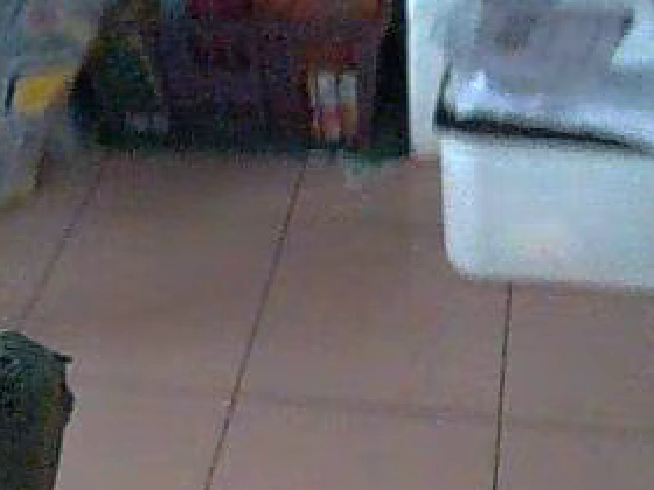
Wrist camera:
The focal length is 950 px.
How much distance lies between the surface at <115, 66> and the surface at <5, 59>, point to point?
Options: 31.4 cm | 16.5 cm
16.5 cm

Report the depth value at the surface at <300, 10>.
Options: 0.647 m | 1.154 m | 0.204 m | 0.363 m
1.154 m

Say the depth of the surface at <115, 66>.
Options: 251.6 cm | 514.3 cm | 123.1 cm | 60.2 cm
123.1 cm

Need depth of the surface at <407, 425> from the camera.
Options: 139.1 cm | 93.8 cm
93.8 cm

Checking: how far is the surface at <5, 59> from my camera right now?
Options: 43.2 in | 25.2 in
43.2 in

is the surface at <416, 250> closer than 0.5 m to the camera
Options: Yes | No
No

